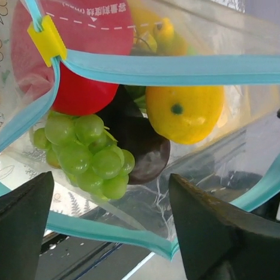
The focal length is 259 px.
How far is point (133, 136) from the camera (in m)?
0.184
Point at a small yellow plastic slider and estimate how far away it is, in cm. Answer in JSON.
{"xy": [47, 39], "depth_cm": 10.5}
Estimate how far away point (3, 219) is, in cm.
8.4
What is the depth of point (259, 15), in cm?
59.0
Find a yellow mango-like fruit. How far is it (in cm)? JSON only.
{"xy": [184, 105], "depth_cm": 15.4}
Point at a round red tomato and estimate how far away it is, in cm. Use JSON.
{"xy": [80, 90], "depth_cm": 13.8}
